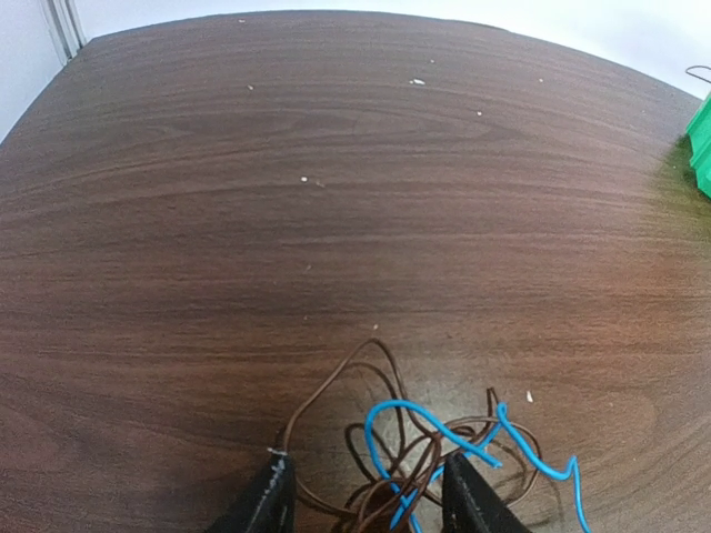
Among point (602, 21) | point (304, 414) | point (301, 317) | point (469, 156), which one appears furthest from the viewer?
point (602, 21)

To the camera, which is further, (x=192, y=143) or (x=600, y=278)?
(x=192, y=143)

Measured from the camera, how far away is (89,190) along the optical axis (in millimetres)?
177

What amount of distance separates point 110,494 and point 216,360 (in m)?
0.071

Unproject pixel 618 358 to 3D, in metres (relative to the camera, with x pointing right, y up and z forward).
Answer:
(0.125, -0.040, 0.152)

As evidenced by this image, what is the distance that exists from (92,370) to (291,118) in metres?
0.183

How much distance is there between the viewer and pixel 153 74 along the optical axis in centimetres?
24.9

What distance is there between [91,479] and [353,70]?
0.999ft

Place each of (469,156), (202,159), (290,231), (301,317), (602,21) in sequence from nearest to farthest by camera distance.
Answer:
(301,317)
(290,231)
(202,159)
(469,156)
(602,21)

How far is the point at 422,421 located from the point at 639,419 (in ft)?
0.359

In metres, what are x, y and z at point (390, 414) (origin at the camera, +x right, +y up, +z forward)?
(0.010, -0.051, 0.133)

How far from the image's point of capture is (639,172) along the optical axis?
0.240 metres

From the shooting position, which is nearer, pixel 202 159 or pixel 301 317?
pixel 301 317

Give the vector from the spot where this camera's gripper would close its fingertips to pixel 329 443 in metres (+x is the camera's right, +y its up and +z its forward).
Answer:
(-0.014, -0.007, 0.032)

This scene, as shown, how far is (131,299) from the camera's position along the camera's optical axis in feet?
0.479

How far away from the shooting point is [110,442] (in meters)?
0.113

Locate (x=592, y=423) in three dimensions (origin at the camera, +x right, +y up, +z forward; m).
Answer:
(0.100, -0.064, 0.135)

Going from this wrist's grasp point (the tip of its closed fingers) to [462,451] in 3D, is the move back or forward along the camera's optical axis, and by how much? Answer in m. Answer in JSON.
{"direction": "forward", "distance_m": 0.034}

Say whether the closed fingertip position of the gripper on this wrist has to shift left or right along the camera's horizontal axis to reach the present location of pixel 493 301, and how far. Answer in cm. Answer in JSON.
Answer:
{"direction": "right", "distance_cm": 5.8}

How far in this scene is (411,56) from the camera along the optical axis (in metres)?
0.287

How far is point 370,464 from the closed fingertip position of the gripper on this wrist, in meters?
0.032

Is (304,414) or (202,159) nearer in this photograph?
(304,414)

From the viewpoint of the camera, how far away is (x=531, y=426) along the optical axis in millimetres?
133

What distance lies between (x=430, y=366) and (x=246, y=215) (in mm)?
112

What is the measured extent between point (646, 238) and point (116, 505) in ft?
1.040

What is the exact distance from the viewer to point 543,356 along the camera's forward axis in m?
0.150

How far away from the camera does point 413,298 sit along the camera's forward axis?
0.160 metres
